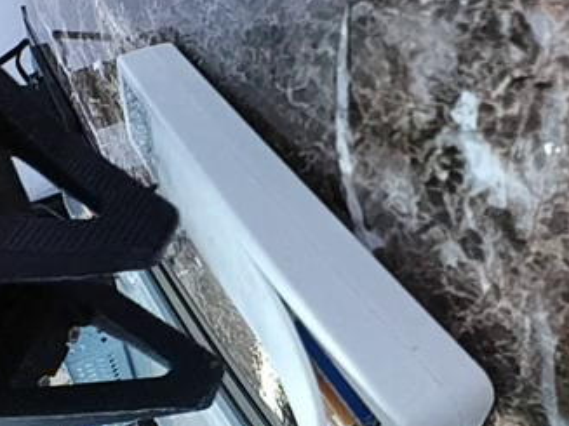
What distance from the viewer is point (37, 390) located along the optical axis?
0.15 metres

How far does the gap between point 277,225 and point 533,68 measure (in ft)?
0.21

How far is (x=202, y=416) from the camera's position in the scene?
390 mm

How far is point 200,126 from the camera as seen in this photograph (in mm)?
147

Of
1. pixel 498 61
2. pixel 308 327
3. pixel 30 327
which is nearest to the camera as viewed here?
pixel 498 61

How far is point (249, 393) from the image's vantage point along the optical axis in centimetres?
26.2

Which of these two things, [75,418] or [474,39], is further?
[75,418]

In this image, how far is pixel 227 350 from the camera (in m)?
0.27

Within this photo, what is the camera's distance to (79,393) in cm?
15.2

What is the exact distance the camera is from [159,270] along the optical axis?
0.35m

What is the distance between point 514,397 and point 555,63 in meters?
0.06

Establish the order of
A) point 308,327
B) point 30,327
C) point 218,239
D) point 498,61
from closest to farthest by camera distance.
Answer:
1. point 498,61
2. point 308,327
3. point 218,239
4. point 30,327

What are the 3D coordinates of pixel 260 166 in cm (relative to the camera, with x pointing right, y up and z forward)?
(-0.6, 1.1, 13.5)

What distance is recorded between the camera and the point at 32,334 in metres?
0.17

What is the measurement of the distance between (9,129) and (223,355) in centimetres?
17.1

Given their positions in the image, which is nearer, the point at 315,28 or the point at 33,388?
the point at 315,28

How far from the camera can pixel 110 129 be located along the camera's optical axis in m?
0.34

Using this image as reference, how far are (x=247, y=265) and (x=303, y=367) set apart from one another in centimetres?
2.6

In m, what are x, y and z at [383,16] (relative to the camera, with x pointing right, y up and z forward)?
(0.016, 0.032, 0.093)

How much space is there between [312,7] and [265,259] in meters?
0.05

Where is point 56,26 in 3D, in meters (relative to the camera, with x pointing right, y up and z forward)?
(-0.179, 0.140, 0.424)

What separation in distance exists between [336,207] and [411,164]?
3.2cm

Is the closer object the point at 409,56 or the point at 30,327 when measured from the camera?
the point at 409,56
